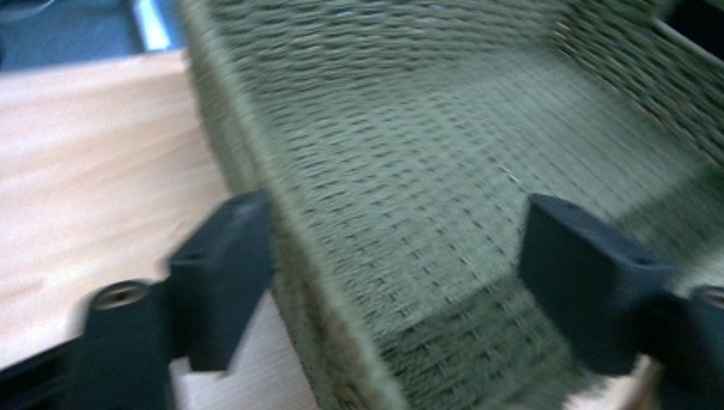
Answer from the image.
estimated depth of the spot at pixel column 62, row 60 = 123.5 cm
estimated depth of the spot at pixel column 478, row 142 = 30.0 cm
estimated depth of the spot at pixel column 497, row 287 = 22.2 cm
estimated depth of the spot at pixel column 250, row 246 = 8.1 cm
